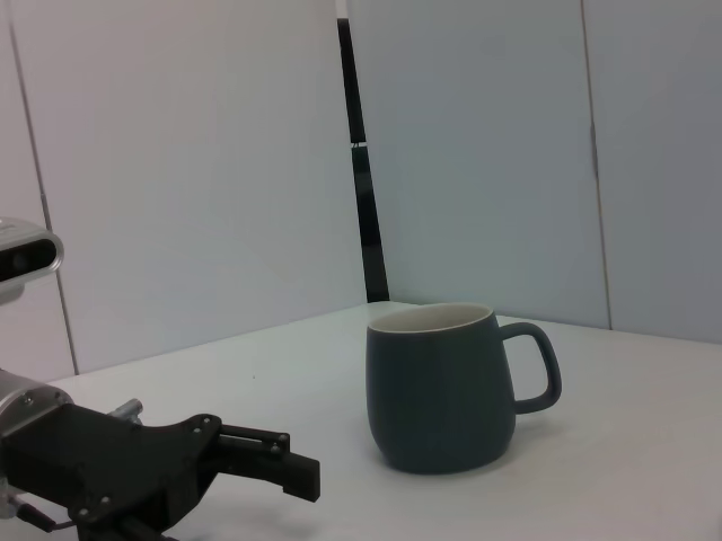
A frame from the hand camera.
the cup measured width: 0.132 metres
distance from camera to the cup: 0.406 metres
